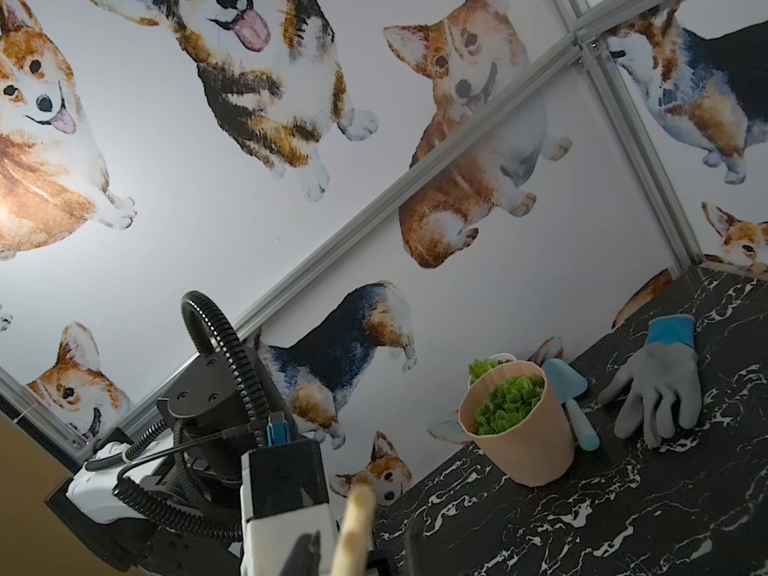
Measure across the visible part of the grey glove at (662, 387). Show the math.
Physical size ≈ 15.7 cm
Opposite edges: (627, 437), (692, 346)
Apparent size = √((692 − 627)² + (437 − 346)²) = 112 px
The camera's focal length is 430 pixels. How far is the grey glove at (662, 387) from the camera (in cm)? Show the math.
Distance = focal length × physical size ÷ apparent size = 430 × 15.7 ÷ 112 = 60.3 cm
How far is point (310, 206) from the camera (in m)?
0.684
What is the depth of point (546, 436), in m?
0.571
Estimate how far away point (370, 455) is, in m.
0.818
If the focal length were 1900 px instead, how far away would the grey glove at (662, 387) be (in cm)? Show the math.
Distance = focal length × physical size ÷ apparent size = 1900 × 15.7 ÷ 112 = 266.3 cm
